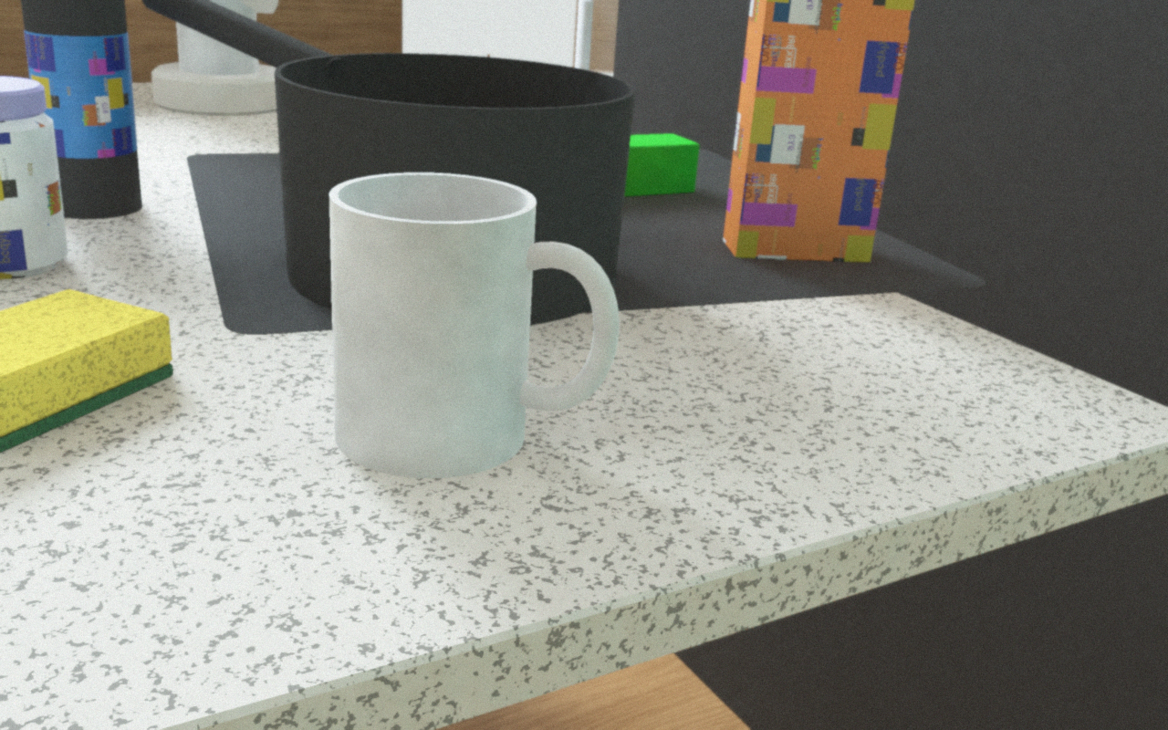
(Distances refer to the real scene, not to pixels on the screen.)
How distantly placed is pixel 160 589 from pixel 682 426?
229 mm

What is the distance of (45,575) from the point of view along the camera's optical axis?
1.167 ft

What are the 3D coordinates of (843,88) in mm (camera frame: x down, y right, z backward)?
(-174, 163, -701)

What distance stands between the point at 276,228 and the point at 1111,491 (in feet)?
1.698

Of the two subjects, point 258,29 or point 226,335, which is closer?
point 226,335

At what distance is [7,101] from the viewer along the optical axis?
57.6 cm

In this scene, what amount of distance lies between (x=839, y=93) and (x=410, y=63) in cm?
27.2

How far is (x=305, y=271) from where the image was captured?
23.80 inches

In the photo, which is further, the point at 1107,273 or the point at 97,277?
the point at 1107,273

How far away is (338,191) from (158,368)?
136mm

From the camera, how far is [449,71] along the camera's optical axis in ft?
2.356

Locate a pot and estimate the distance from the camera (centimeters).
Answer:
(439, 140), 54.1 centimeters

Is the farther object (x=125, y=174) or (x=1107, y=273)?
(x=1107, y=273)

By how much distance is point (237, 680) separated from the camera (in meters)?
0.315

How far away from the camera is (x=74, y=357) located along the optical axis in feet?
1.474

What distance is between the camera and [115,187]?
2.382 feet

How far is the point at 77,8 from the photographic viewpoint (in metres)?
0.676

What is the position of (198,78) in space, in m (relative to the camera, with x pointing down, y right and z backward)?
(-0.273, -0.366, -1.058)
